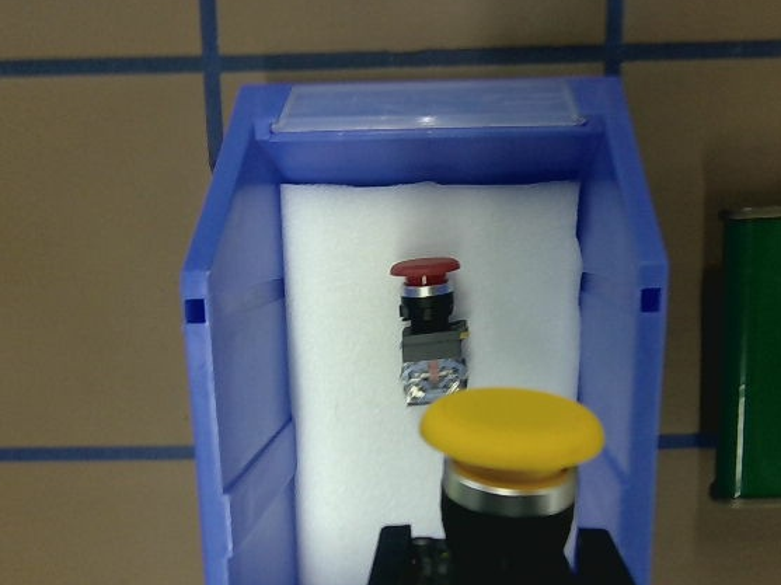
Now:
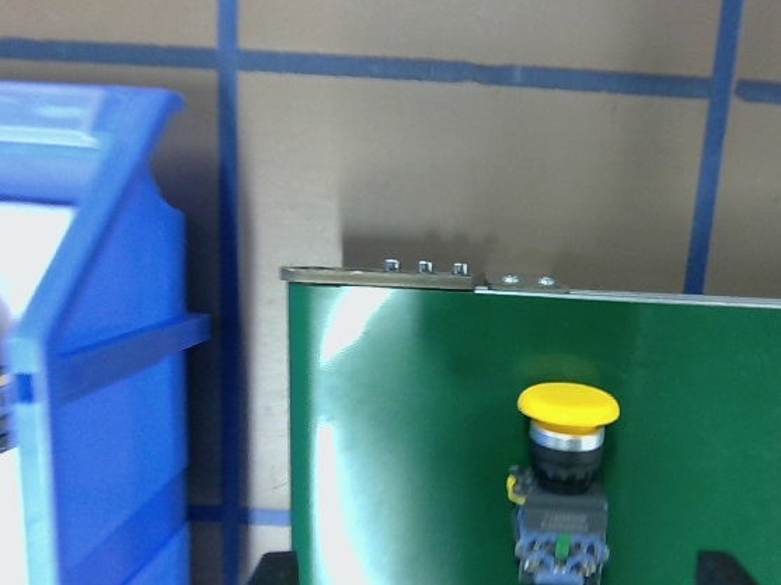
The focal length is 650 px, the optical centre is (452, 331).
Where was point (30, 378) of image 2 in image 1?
[657, 292]
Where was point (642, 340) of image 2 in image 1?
out of view
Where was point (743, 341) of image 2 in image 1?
out of view
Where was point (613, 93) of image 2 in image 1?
out of view
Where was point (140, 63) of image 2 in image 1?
[541, 62]
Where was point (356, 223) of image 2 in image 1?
[718, 180]
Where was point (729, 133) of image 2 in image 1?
out of view
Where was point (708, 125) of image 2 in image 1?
out of view
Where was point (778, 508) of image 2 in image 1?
out of view
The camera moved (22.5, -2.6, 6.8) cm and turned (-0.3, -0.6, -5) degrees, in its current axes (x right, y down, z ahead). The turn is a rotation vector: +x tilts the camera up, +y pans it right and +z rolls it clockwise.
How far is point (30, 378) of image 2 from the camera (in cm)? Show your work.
Match in image 1: (657, 292)
Lens distortion: small
With the camera's turn undone = (657, 292) rotated by (0.3, 0.6, 5) degrees = (667, 307)
Parallax in x = 667 - 30 = 637 px
Pixels from centre = 667 - 452 = 215 px
Depth = (focal length · move right - pixels from centre · move ahead) / parallax = (650 · 22.5 - 215 · 6.8) / 637 = (14625 - 1462) / 637 = 13163 / 637 = 20.7 cm
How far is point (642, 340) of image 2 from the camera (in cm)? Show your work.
Match in image 1: out of view, so can't triangulate
Depth ≈ 27.1 cm
